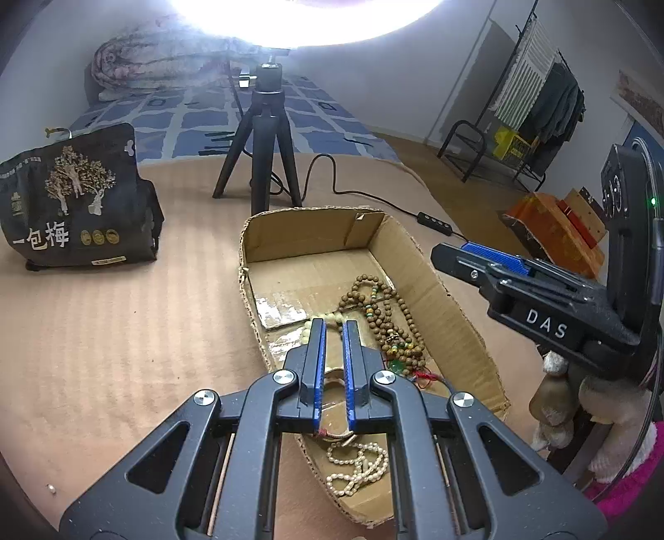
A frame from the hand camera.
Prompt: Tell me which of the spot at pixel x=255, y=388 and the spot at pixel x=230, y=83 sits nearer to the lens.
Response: spot at pixel x=255, y=388

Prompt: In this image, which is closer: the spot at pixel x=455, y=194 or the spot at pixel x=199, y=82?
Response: spot at pixel x=199, y=82

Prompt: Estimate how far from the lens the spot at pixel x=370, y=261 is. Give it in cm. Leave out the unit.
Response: 31.2

